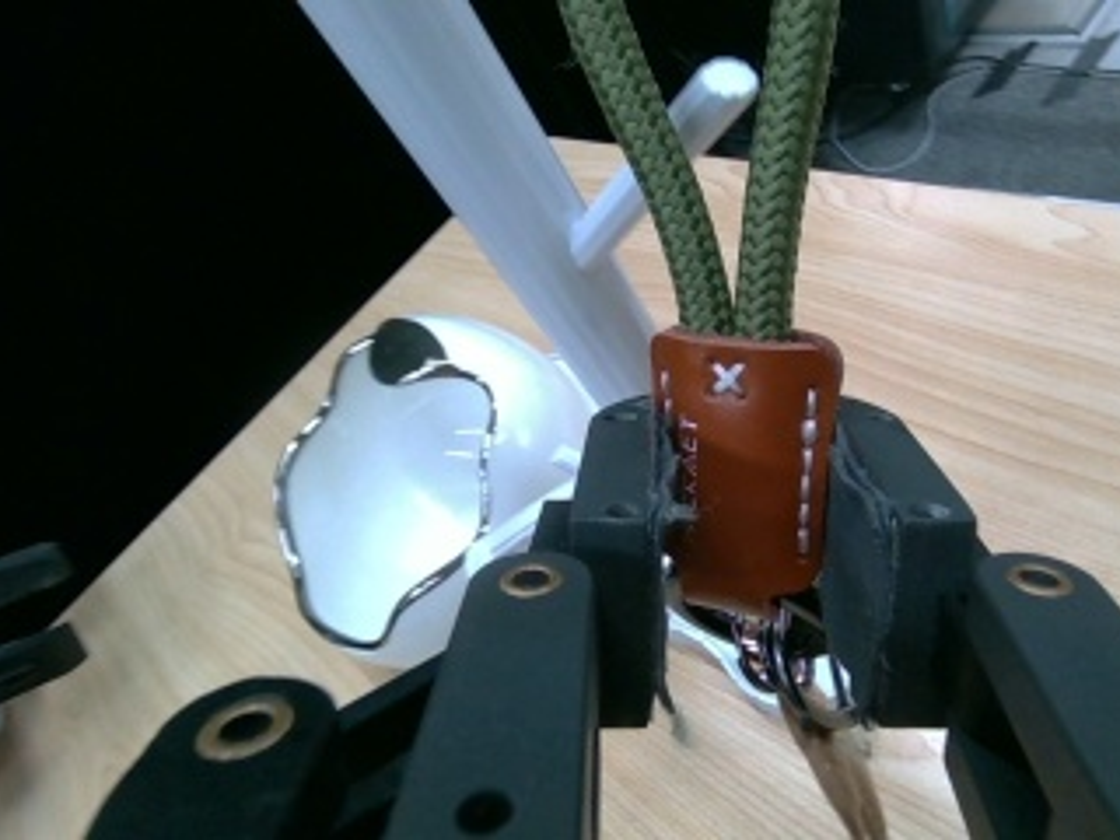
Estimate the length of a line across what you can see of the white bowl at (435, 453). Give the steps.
Actual size: about 12.6 cm
Edges: (329, 635), (508, 338)
Size in pixels = sqrt((508 - 329)^2 + (635 - 338)^2) = 347 px
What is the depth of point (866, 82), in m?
1.585
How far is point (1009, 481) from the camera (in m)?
0.281
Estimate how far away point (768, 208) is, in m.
0.088
